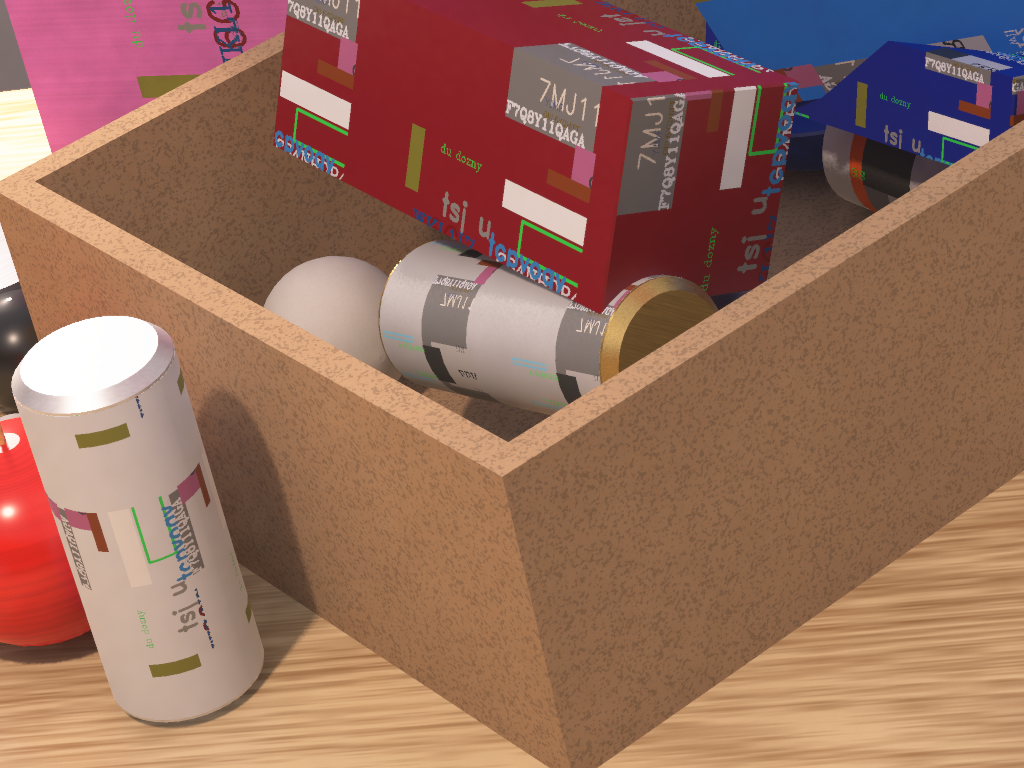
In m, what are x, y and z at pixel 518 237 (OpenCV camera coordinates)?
(0.002, -0.048, 1.048)

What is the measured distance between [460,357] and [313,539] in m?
0.080

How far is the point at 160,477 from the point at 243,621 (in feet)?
0.238

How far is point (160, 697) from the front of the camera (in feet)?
3.442

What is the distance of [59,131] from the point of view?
1.392 m

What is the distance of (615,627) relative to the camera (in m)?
0.984

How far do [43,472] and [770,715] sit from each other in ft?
0.801

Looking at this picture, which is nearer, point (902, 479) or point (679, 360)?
point (679, 360)

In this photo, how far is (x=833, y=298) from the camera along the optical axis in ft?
3.271

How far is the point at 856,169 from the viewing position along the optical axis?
120.8 cm

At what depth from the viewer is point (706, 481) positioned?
0.988 m

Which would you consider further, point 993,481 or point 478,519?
point 993,481

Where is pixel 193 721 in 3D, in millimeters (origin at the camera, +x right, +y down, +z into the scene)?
(-106, 113, 1059)

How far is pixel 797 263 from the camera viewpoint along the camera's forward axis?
0.998 meters

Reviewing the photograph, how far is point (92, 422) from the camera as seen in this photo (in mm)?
988

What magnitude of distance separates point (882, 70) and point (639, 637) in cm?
24.4

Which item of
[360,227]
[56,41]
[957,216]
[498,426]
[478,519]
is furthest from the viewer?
[56,41]

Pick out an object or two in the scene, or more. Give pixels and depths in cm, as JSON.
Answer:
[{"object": "can", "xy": [520, 328], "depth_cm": 105.0}]
